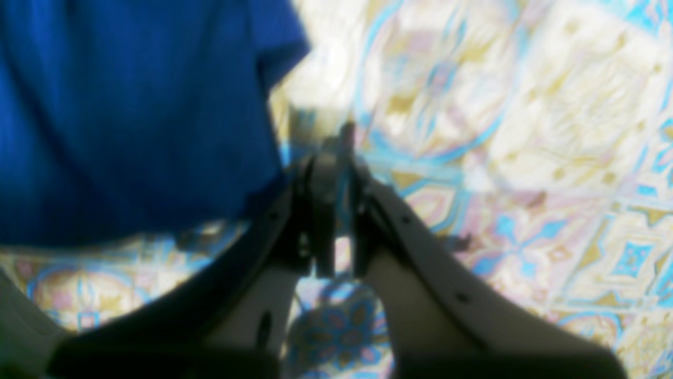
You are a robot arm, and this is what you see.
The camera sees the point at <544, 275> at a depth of 7.8in.
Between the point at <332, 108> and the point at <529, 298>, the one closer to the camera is the point at <332, 108>.
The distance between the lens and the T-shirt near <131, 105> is 5.0in.
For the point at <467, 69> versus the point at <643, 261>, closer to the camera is the point at <467, 69>.
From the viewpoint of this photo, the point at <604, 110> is 6.2in away.
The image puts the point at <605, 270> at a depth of 7.9in.
